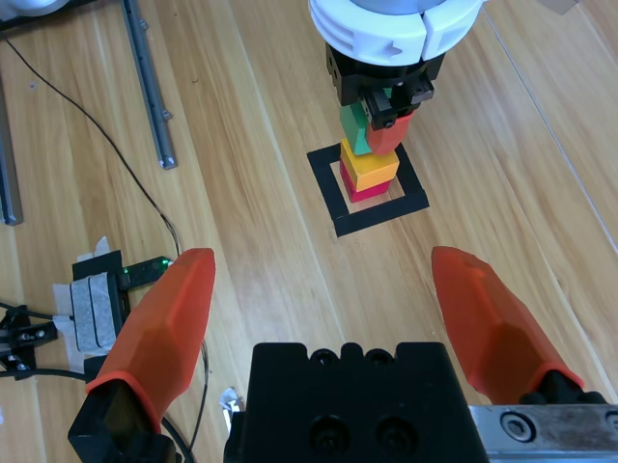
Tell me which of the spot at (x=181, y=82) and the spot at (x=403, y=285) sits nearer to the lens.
spot at (x=403, y=285)
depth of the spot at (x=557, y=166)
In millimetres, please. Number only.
396
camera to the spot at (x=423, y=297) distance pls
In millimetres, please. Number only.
377
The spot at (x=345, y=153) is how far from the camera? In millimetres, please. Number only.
343
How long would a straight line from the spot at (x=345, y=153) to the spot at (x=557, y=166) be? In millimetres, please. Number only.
236
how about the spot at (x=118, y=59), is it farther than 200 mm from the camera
yes
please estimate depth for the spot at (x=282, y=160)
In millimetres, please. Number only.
421
